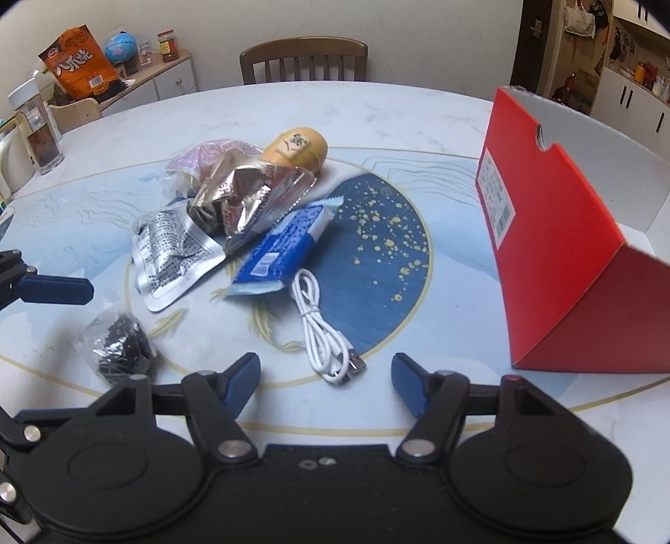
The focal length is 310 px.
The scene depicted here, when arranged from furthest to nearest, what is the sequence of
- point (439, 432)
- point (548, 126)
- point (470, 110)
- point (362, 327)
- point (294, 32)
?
1. point (294, 32)
2. point (470, 110)
3. point (548, 126)
4. point (362, 327)
5. point (439, 432)

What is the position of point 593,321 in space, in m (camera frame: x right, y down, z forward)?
(0.132, 0.017, 0.113)

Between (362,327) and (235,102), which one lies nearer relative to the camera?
(362,327)

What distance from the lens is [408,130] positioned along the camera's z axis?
1.182ft

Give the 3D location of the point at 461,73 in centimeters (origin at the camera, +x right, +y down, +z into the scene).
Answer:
(52.1, -83.6, 92.8)

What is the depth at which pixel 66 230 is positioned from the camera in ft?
0.874

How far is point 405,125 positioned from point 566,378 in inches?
14.06

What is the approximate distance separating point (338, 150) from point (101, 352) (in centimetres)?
29.8

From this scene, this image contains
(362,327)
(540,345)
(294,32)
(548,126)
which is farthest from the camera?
(294,32)

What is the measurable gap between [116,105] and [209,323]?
82.4 cm

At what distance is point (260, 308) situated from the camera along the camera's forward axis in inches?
7.76

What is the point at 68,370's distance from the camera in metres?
0.164

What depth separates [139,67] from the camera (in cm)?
87.3

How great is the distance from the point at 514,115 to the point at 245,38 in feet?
3.801

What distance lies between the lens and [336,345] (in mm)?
167

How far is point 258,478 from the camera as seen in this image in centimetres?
4.7

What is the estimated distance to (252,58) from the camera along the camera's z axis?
2.771ft

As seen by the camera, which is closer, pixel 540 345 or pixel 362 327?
pixel 540 345

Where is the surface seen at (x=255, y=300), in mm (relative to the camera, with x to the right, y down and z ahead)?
(-48, 9, 201)

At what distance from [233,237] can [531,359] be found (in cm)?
21.0

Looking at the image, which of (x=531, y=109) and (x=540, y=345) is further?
(x=531, y=109)

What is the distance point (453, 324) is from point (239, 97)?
52.0cm

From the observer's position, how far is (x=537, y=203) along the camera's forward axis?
0.503 feet
